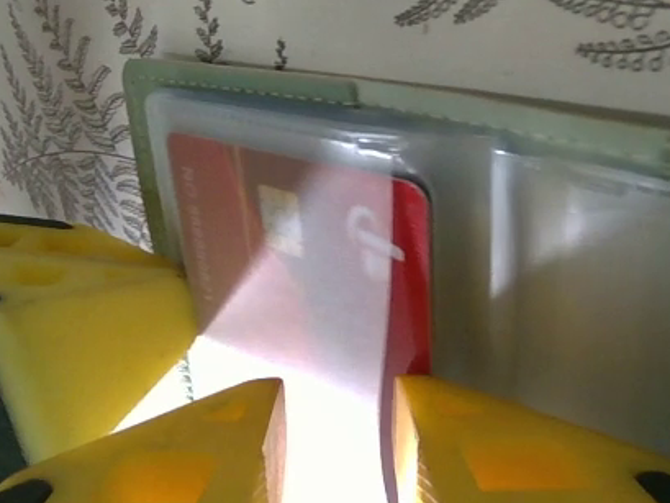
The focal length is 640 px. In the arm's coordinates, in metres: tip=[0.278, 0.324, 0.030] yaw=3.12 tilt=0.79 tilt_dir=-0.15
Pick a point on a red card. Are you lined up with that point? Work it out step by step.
Red card: at (233, 213)
Where the gripper would land if it went straight down: (374, 382)
Error right in the image ≈ -0.028 m
Error up in the image ≈ 0.020 m
Image right, in the arm's axes = (cos(yaw), sin(yaw)) = (cos(3.12), sin(3.12)) = (-1.000, 0.022)
Image up, in the arm's axes = (-sin(yaw), cos(yaw)) = (-0.022, -1.000)
Move = error right * image right + error up * image up = -0.028 * (-1.000, 0.022) + 0.020 * (-0.022, -1.000) = (0.028, -0.021) m
Target = tip + move = (0.278, 0.324) + (0.028, -0.021) = (0.306, 0.303) m
Distance to move = sqrt(0.028^2 + (-0.021)^2) = 0.035 m
Lined up (within 0.02 m)? 0.035 >= 0.02, so no
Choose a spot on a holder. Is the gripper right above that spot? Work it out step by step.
Holder: at (246, 79)
Where the gripper would land if it went straight down: (374, 382)
Error right in the image ≈ -0.034 m
Error up in the image ≈ 0.041 m
Image right, in the arm's axes = (cos(yaw), sin(yaw)) = (cos(3.12), sin(3.12)) = (-1.000, 0.022)
Image up, in the arm's axes = (-sin(yaw), cos(yaw)) = (-0.022, -1.000)
Move = error right * image right + error up * image up = -0.034 * (-1.000, 0.022) + 0.041 * (-0.022, -1.000) = (0.033, -0.042) m
Target = tip + move = (0.278, 0.324) + (0.033, -0.042) = (0.311, 0.282) m
Distance to move = sqrt(0.033^2 + (-0.042)^2) = 0.053 m
Lined up (within 0.02 m)? 0.053 >= 0.02, so no
